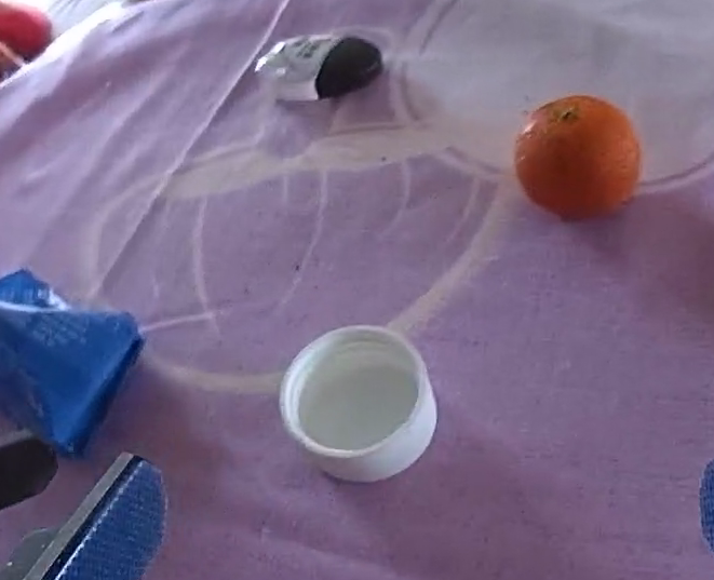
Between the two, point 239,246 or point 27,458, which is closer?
point 27,458

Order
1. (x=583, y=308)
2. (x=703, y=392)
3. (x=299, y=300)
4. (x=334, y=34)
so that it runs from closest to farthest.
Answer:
(x=703, y=392) → (x=583, y=308) → (x=299, y=300) → (x=334, y=34)

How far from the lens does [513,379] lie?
0.163 m

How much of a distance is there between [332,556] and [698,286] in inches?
4.55

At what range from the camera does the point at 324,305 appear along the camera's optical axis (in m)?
0.195

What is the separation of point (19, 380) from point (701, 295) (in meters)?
0.198

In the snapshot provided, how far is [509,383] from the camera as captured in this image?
0.162m

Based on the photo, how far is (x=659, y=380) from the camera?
14.9 centimetres

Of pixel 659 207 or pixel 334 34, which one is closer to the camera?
pixel 659 207

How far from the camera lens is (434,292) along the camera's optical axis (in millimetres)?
187

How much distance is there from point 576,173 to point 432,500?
9.7 centimetres

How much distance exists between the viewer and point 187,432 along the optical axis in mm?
178

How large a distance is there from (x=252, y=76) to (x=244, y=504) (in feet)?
0.653

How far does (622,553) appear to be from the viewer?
126 millimetres

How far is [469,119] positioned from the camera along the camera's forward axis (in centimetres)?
23.0

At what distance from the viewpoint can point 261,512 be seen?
157 mm

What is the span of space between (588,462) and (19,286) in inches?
7.23

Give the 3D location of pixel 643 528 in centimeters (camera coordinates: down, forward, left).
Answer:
(5.2, 12.8, -6.0)

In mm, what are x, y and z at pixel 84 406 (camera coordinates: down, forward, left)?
(33, 180, 79)

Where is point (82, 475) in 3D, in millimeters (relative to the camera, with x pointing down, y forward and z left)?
(53, 177, 80)

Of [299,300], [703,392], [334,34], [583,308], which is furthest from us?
[334,34]

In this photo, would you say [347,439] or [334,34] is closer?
[347,439]

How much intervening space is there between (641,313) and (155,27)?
0.313 meters
